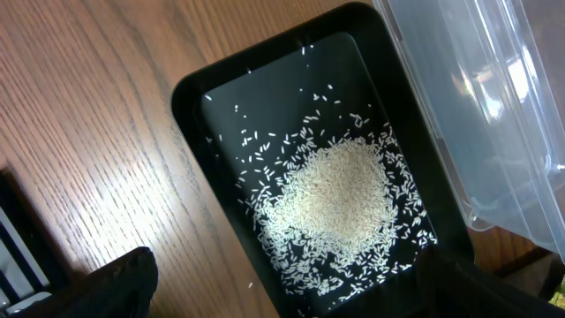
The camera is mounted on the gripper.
Operator: What's the range from the camera to the spot at pixel 277,81?
[A] 5 inches
[B] 3 inches
[C] 10 inches
Robot: C
Operator: How far is the spot at pixel 545,188 from where the picture was taken?
[A] 5 inches
[B] 8 inches
[C] 3 inches
Robot: B
Operator: distance camera the spot at pixel 324,91
[A] 10 inches
[B] 2 inches
[C] 5 inches
Robot: A
Operator: What's the depth of the spot at pixel 252,41 in this frame?
[A] 1 inch
[B] 10 inches
[C] 5 inches
[D] 2 inches
Robot: B
Operator: Quick one: depth of the spot at pixel 24,298?
[A] 9 inches
[B] 19 inches
[C] 4 inches
Robot: A
Operator: What depth does the camera see the spot at pixel 141,208 at?
[A] 10 inches
[B] 6 inches
Robot: A
Operator: Camera distance of the spot at pixel 311,255?
[A] 1 inch
[B] 11 inches
[C] 3 inches
[D] 5 inches
Robot: B
